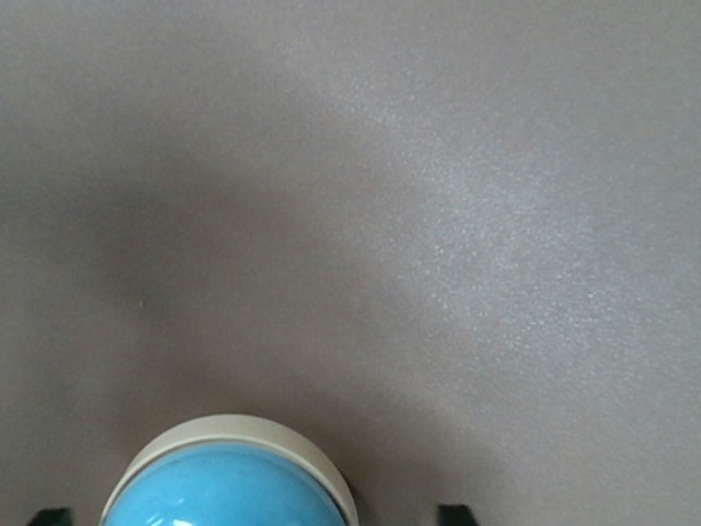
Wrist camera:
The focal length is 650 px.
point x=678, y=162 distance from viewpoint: 155 mm
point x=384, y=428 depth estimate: 156 mm
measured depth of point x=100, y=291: 149 mm
